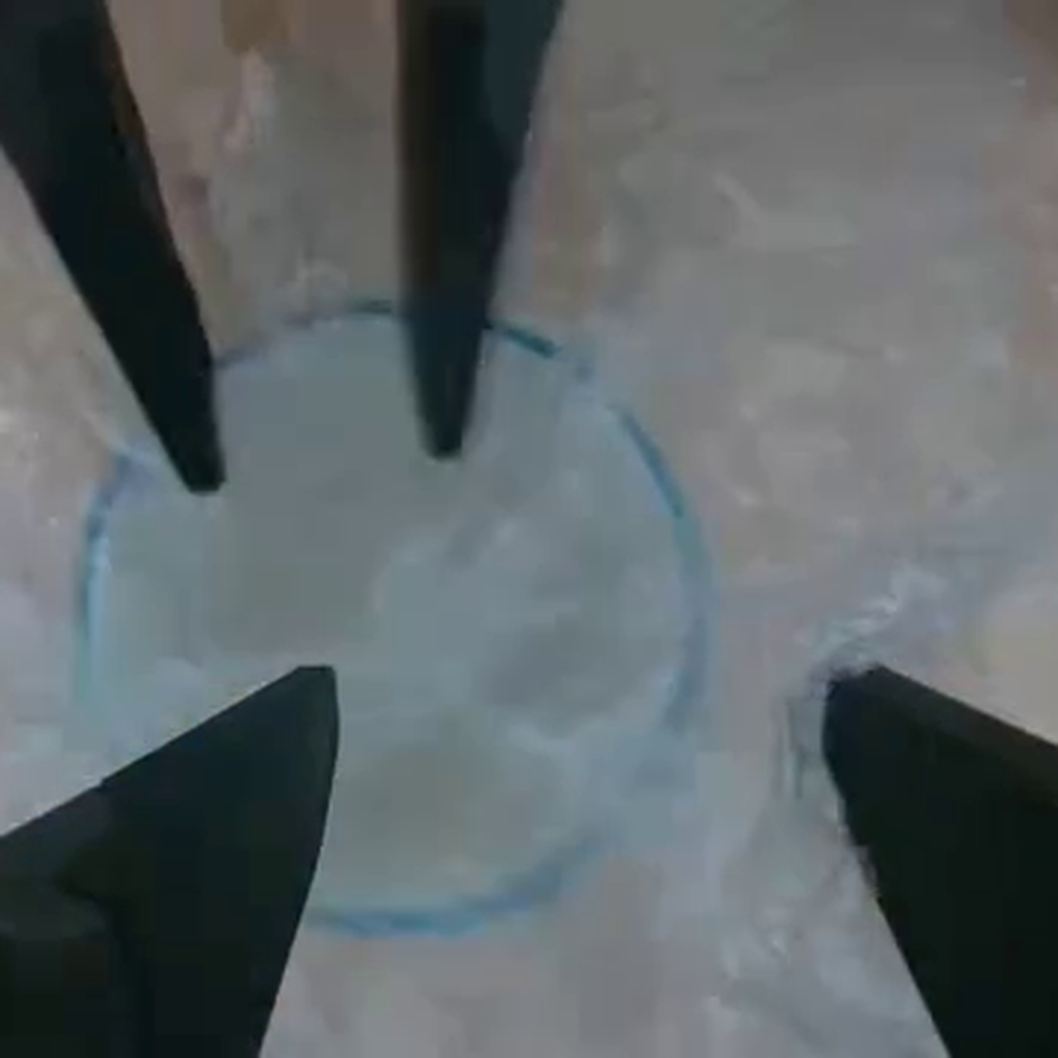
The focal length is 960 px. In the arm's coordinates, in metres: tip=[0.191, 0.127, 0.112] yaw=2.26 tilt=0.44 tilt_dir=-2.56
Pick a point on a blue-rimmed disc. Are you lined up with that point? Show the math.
Blue-rimmed disc: pixel (480, 577)
Going straight down, the gripper lands at: (509, 650)
Error right in the image ≈ -0.007 m
Error up in the image ≈ 0.016 m
Image right, in the arm's axes = (cos(yaw), sin(yaw)) = (cos(2.26), sin(2.26)) = (-0.636, 0.772)
Image up, in the arm's axes = (-sin(yaw), cos(yaw)) = (-0.772, -0.636)
Move = error right × image right + error up × image up = -0.007 × (-0.636, 0.772) + 0.016 × (-0.772, -0.636) = (-0.008, -0.016) m
Goal = tip + move = (0.191, 0.127) + (-0.008, -0.016) = (0.183, 0.111) m
Distance to move = √((-0.008)² + (-0.016)²) = 0.018 m
Lined up (within 0.02 m)? 0.018 < 0.02, so yes
